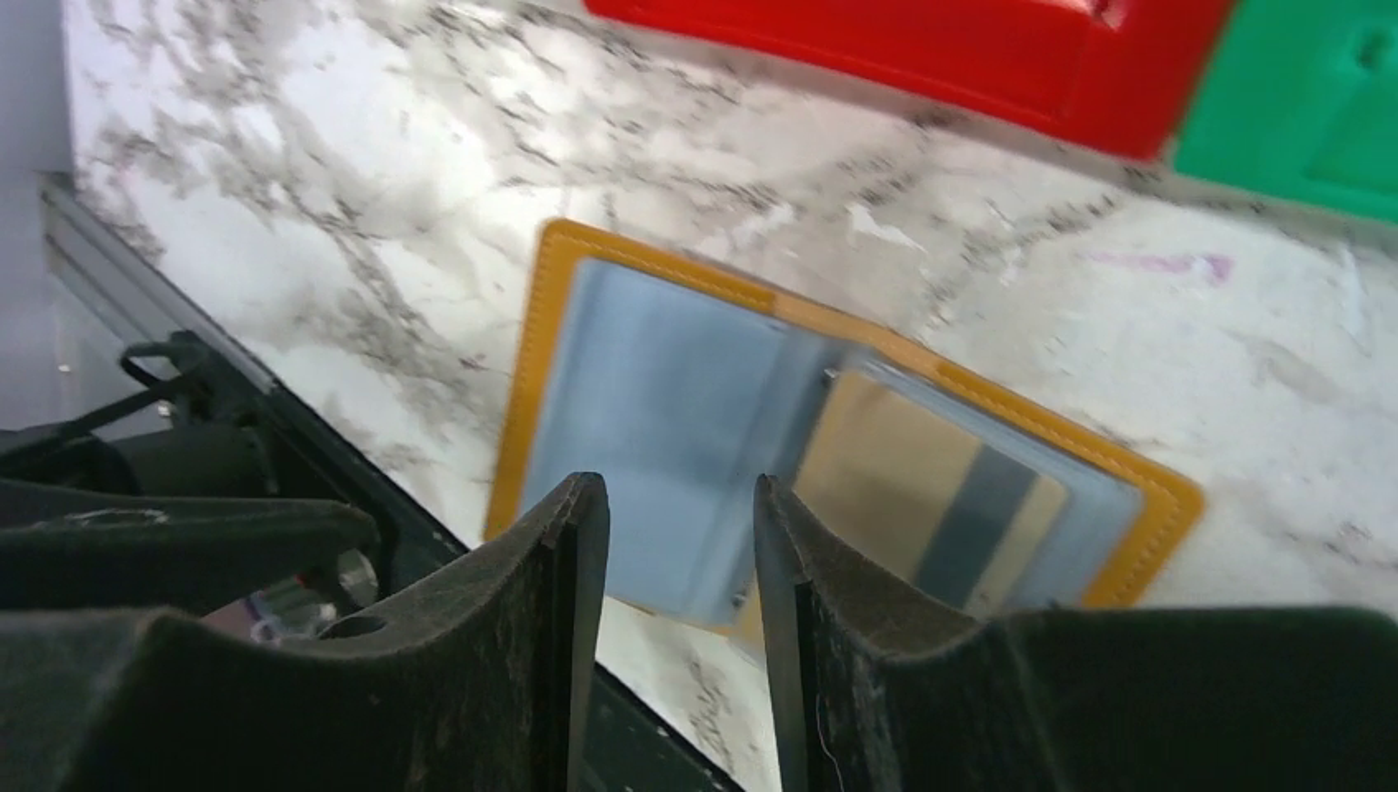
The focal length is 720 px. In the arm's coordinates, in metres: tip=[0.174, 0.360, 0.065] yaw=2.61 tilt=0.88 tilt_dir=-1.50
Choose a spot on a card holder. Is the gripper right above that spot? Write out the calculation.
Card holder: at (701, 380)
Going straight down, the gripper lands at: (765, 452)
Error right in the picture ≈ -0.013 m
Error up in the picture ≈ 0.018 m
Picture right, in the arm's axes = (cos(yaw), sin(yaw)) = (cos(2.61), sin(2.61)) = (-0.862, 0.507)
Picture up, in the arm's axes = (-sin(yaw), cos(yaw)) = (-0.507, -0.862)
Move = error right · picture right + error up · picture up = -0.013 · (-0.862, 0.507) + 0.018 · (-0.507, -0.862) = (0.002, -0.022) m
New position = tip + move = (0.174, 0.360) + (0.002, -0.022) = (0.176, 0.338) m
Distance to move = √(0.002² + (-0.022)²) = 0.022 m
Lined up (within 0.02 m)? 0.022 ≥ 0.02, so no
